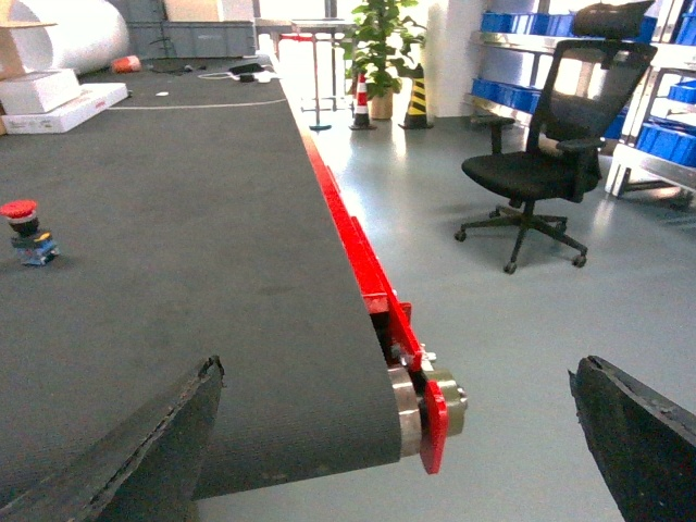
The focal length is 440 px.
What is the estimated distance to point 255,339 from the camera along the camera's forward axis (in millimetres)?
449

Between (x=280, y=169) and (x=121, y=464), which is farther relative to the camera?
(x=280, y=169)

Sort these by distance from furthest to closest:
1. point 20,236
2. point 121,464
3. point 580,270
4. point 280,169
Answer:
point 580,270 → point 280,169 → point 20,236 → point 121,464

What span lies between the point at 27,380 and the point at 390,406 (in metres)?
0.33

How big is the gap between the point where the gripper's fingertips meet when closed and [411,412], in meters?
0.32

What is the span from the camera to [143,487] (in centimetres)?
6.9

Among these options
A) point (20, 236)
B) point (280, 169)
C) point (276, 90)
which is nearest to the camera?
point (20, 236)

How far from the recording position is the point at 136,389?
389 millimetres

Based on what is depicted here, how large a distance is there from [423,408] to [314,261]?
0.25 metres

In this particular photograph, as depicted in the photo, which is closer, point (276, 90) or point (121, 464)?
point (121, 464)

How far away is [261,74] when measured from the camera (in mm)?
2077

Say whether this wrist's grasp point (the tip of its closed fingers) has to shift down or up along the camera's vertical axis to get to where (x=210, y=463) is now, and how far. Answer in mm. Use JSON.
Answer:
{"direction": "down", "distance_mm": 135}

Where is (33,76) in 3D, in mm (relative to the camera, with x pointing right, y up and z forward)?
(-873, 528, 1179)

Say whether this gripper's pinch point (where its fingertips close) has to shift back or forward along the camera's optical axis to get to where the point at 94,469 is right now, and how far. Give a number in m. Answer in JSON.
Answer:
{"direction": "back", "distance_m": 0.036}

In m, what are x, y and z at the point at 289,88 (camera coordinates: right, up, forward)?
(-0.261, 0.725, 1.729)

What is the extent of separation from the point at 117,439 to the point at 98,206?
80.5 cm

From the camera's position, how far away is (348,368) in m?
0.42

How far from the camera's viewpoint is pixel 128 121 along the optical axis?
1282 millimetres

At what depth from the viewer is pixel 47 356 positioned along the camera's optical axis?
424 millimetres

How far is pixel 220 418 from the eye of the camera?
368mm

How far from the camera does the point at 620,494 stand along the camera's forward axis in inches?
3.33

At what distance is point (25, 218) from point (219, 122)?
82.2 centimetres

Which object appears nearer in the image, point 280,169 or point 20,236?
point 20,236

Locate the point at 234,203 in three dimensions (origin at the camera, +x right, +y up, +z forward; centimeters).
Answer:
(-21.2, 11.7, 76.2)

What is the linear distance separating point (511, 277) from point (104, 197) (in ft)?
5.68

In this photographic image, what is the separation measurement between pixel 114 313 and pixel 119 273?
0.304ft

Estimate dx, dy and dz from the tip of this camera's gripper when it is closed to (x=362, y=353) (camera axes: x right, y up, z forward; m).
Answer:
(-0.002, -0.060, 0.332)
